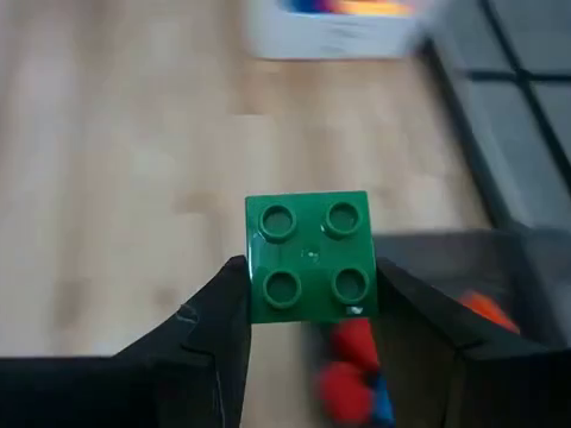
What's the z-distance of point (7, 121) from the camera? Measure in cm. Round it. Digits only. 32
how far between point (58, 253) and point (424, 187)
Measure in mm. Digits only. 310
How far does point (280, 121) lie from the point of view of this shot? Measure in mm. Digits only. 364
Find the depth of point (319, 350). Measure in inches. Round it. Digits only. 11
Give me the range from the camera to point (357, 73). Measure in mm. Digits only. 406
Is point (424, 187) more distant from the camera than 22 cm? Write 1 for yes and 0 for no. 1
